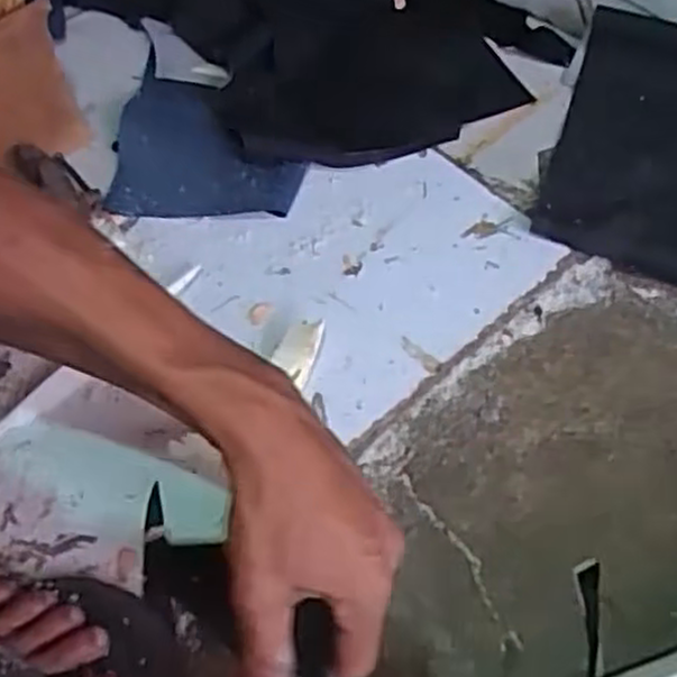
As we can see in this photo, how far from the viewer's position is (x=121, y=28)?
856 millimetres

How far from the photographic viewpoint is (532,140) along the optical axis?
74.3 centimetres

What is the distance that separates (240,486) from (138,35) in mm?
627

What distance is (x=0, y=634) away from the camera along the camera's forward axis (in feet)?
1.76

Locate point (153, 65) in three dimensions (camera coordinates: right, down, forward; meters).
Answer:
(-0.188, -0.277, 0.815)

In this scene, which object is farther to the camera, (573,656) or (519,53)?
(519,53)

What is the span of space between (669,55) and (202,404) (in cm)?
60.5

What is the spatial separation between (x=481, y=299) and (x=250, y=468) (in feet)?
1.07

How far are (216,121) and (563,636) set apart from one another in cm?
50.5

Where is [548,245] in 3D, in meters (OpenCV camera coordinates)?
(0.175, -0.079, 0.687)

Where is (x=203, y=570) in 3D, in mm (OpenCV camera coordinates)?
(-90, 152, 580)

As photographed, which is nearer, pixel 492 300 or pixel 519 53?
pixel 492 300

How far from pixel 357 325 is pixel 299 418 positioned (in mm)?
259

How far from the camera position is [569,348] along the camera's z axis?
0.66 metres

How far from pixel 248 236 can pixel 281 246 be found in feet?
0.10

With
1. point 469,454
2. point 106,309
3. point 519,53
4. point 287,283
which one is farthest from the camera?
point 519,53

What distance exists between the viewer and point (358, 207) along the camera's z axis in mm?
717

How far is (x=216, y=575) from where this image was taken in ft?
1.90

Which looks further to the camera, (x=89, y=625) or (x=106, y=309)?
(x=89, y=625)

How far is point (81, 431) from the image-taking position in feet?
2.07

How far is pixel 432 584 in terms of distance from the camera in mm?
576

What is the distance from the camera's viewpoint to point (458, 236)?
0.70m

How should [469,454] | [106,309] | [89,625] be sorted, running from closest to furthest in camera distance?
1. [106,309]
2. [89,625]
3. [469,454]
